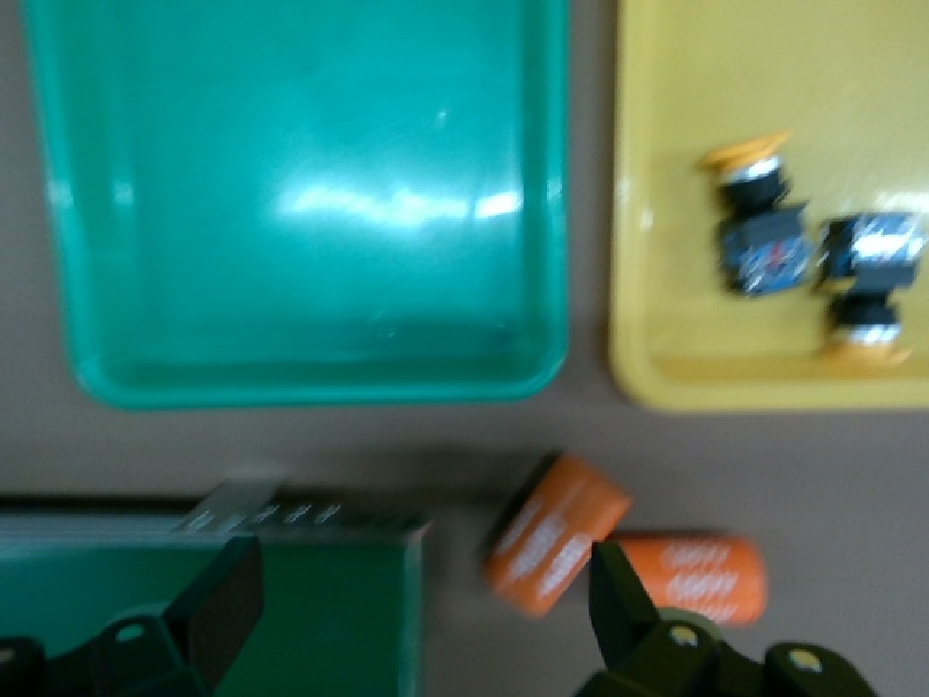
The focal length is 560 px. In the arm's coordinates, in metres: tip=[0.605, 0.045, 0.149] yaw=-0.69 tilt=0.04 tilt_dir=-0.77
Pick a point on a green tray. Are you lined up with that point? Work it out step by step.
Green tray: at (308, 192)
Spot straight below the gripper: (436, 423)
Error right in the image ≈ -0.065 m
Error up in the image ≈ 0.128 m
Image right, in the arm's axes = (cos(yaw), sin(yaw)) = (cos(-0.69), sin(-0.69)) = (0.771, -0.637)
Image up, in the arm's axes = (-sin(yaw), cos(yaw)) = (0.637, 0.771)
Move = error right * image right + error up * image up = -0.065 * (0.771, -0.637) + 0.128 * (0.637, 0.771) = (0.031, 0.140) m
Target = tip + move = (0.605, 0.045) + (0.031, 0.140) = (0.636, 0.185) m
Distance to move = sqrt(0.031^2 + 0.140^2) = 0.143 m
Lined up (within 0.02 m)? 0.143 >= 0.02, so no
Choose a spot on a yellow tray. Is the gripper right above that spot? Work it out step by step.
Yellow tray: at (717, 73)
Spot straight below the gripper: (436, 423)
Error right in the image ≈ 0.151 m
Error up in the image ≈ 0.188 m
Image right, in the arm's axes = (cos(yaw), sin(yaw)) = (cos(-0.69), sin(-0.69)) = (0.771, -0.637)
Image up, in the arm's axes = (-sin(yaw), cos(yaw)) = (0.637, 0.771)
Move = error right * image right + error up * image up = 0.151 * (0.771, -0.637) + 0.188 * (0.637, 0.771) = (0.236, 0.049) m
Target = tip + move = (0.605, 0.045) + (0.236, 0.049) = (0.841, 0.094) m
Distance to move = sqrt(0.236^2 + 0.049^2) = 0.241 m
Lined up (within 0.02 m)? 0.241 >= 0.02, so no
